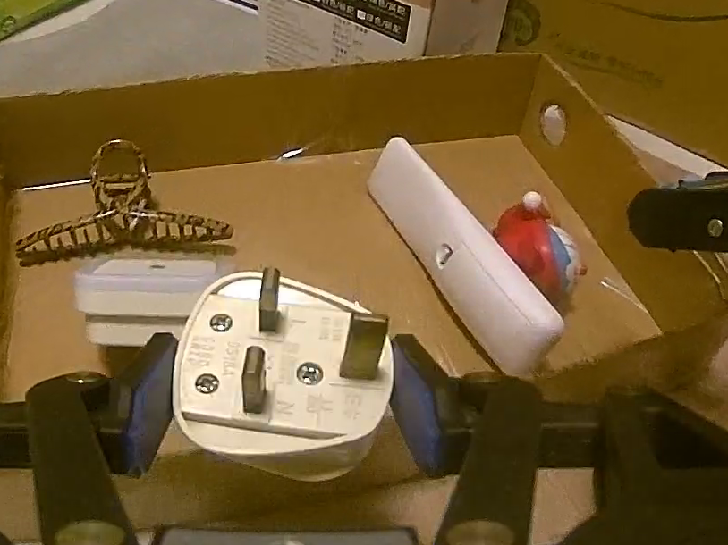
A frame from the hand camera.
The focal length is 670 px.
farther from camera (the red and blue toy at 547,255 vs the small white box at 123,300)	The red and blue toy.
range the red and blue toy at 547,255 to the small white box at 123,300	19 cm.
